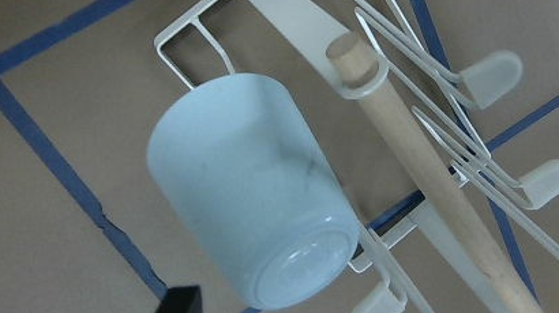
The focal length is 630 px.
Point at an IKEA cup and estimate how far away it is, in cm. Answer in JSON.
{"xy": [237, 163], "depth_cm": 23.1}
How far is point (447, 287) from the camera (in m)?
0.52
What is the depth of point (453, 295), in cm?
52.3
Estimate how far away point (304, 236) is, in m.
0.23
